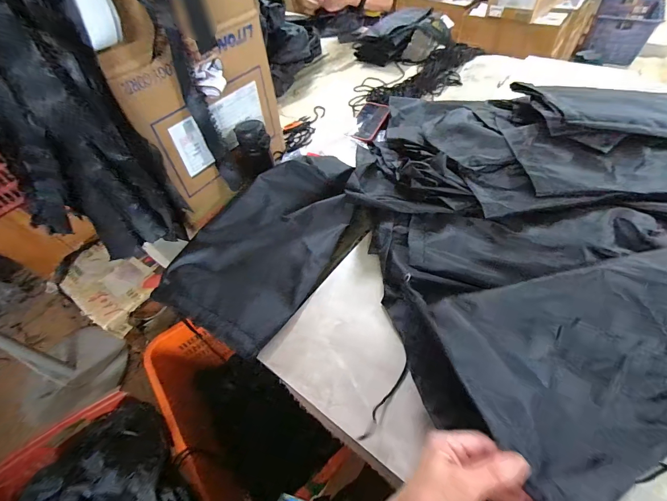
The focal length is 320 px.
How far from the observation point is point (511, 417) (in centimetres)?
31.5

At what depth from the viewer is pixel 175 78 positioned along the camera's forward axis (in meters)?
0.519

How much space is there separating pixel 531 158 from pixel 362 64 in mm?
799

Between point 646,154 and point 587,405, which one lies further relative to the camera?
point 646,154

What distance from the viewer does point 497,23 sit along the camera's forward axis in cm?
188.5

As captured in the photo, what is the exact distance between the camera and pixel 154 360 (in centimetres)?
95.8

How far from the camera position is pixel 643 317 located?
1.266ft

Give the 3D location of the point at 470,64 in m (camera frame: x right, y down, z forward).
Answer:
(0.442, -0.602, 1.049)

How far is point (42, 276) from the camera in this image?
1.360 m

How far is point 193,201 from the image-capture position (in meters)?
0.639

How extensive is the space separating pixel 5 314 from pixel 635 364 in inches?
72.35

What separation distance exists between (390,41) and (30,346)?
1644mm

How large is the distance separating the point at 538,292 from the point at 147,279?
93.7 cm

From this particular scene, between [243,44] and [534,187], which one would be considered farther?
[243,44]

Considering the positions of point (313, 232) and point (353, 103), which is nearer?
point (313, 232)

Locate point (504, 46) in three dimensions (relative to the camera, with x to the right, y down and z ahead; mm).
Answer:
(1001, -1194, 1901)

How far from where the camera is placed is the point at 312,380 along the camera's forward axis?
46.5 cm

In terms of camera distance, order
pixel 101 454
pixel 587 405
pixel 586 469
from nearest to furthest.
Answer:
pixel 586 469 → pixel 587 405 → pixel 101 454

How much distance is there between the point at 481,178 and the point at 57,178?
0.664m

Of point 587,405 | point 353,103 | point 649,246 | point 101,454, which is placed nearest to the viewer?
point 587,405

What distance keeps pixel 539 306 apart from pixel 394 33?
3.201 feet

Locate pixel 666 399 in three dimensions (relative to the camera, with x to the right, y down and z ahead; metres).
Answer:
(0.388, 0.174, 0.379)

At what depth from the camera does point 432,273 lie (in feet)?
1.700
